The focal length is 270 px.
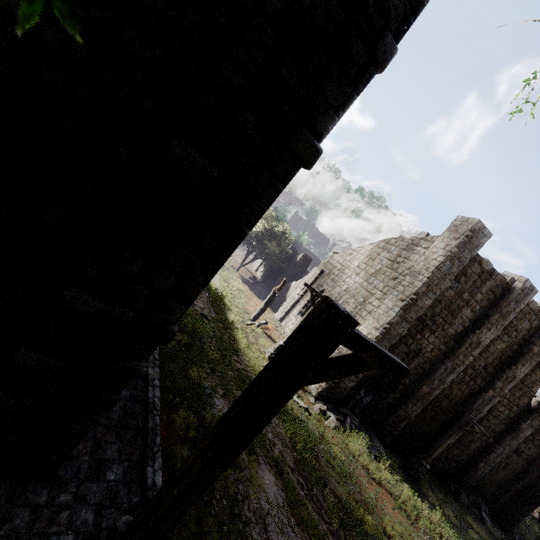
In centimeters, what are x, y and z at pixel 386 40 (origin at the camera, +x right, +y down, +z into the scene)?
(128, -253, 298)

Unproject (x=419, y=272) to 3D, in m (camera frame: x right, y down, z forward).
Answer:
(7.82, 0.15, 14.10)

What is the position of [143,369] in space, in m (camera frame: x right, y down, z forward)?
(-1.73, 1.36, 3.71)

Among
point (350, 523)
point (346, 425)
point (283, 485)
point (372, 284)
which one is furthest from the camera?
point (372, 284)

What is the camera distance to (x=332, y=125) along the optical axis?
3.20m

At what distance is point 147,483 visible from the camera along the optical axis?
480 cm

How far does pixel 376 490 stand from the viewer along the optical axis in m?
11.1

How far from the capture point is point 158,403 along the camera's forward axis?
6336mm

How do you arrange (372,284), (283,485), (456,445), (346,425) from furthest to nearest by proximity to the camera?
(456,445) → (372,284) → (346,425) → (283,485)

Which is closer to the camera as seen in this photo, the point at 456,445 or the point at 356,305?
the point at 356,305

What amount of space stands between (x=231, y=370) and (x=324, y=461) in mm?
4977

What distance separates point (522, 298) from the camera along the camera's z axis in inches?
584

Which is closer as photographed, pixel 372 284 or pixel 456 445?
pixel 372 284

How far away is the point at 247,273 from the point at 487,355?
23.5 meters

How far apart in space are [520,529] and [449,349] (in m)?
22.9

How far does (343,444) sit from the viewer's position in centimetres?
1241

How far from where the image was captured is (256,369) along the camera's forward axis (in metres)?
12.5

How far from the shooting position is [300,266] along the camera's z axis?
1107 inches

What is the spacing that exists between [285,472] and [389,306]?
954cm

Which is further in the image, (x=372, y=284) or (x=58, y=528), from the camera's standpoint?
(x=372, y=284)

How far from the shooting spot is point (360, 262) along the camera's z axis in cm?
1945

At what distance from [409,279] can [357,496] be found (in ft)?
32.7

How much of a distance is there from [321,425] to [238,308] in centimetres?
929
